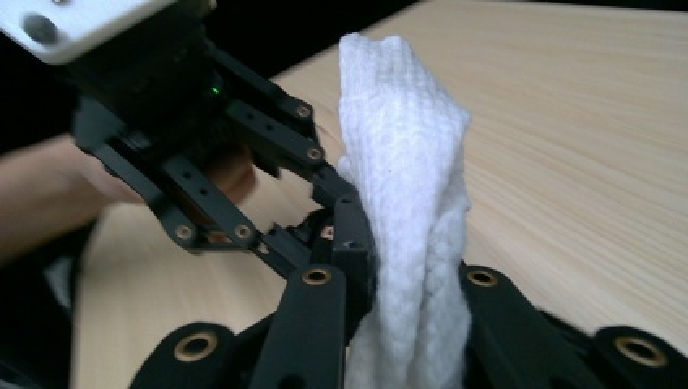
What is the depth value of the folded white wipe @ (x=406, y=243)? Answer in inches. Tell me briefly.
Seen from the camera, the folded white wipe @ (x=406, y=243) lies at a depth of 3.0 in.
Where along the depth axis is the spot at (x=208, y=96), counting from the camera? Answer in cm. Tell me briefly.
From the viewpoint of this photo, the spot at (x=208, y=96) is 14.8 cm away.
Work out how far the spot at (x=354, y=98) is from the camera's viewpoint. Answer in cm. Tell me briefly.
From where the picture was taken, the spot at (x=354, y=98) is about 9.4 cm away.
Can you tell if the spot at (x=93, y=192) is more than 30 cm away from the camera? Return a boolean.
false
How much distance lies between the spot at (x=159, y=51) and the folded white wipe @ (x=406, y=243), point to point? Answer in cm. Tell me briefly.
The 3D distance between the spot at (x=159, y=51) and the folded white wipe @ (x=406, y=243) comes to 11.5 cm.
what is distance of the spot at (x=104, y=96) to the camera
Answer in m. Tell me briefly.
In this image, the depth of the spot at (x=104, y=96) is roughly 0.123 m.
